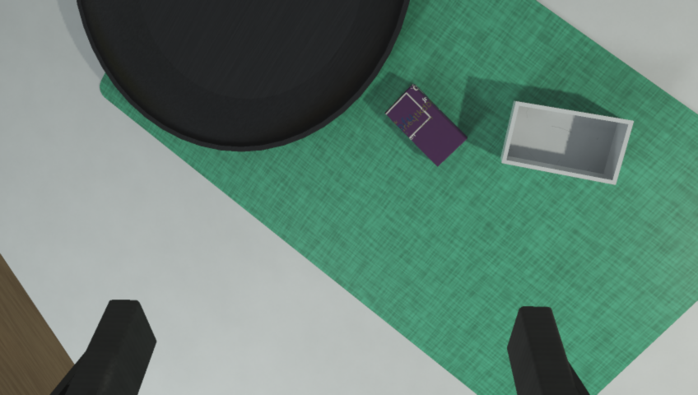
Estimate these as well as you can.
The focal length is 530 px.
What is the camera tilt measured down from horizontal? 72 deg
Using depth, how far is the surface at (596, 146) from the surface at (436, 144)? 10.0cm
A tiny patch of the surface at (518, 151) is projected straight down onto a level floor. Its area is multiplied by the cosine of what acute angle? 0 deg
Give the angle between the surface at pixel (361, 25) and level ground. 23 deg
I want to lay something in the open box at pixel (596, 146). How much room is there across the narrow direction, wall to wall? 3.3cm
